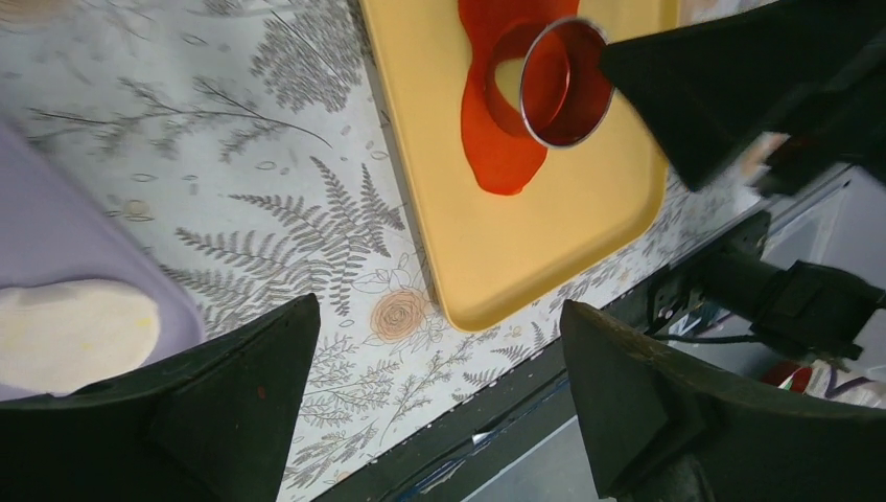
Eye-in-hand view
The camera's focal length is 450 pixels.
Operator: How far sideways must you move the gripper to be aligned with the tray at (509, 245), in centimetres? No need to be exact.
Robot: Right: 5 centimetres.
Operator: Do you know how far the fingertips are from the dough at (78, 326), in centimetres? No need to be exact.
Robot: ~17 centimetres.
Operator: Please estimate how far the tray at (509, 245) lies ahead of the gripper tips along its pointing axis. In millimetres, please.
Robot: ~132 millimetres.
